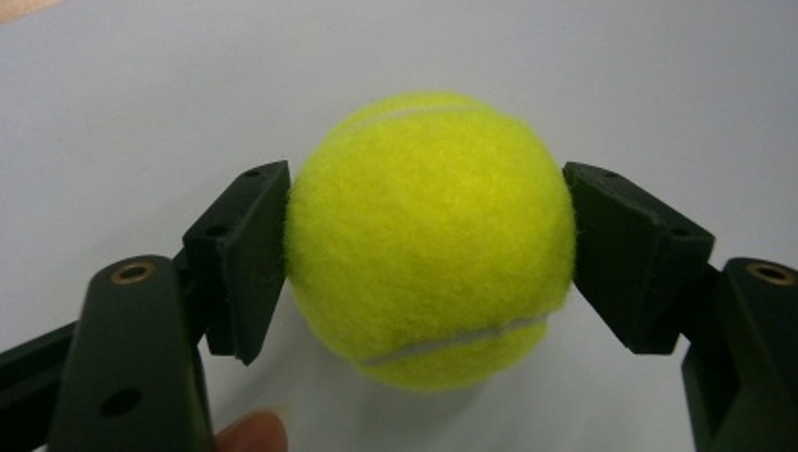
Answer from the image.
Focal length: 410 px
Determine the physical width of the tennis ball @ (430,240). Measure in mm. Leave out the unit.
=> 65
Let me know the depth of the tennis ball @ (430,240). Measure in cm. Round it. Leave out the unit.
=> 8
